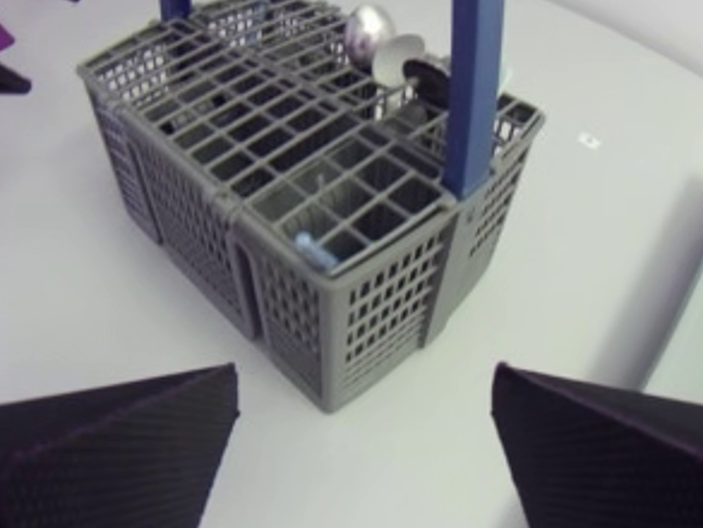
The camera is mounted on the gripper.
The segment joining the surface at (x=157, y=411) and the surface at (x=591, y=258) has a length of thirty-three centimetres.
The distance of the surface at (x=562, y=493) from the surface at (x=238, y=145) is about nineteen centimetres.
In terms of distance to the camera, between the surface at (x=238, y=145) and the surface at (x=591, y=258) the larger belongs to the surface at (x=591, y=258).
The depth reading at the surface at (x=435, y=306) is twenty-six centimetres.
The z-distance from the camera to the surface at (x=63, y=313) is thirty-one centimetres.
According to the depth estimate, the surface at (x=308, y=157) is twenty-four centimetres from the camera.
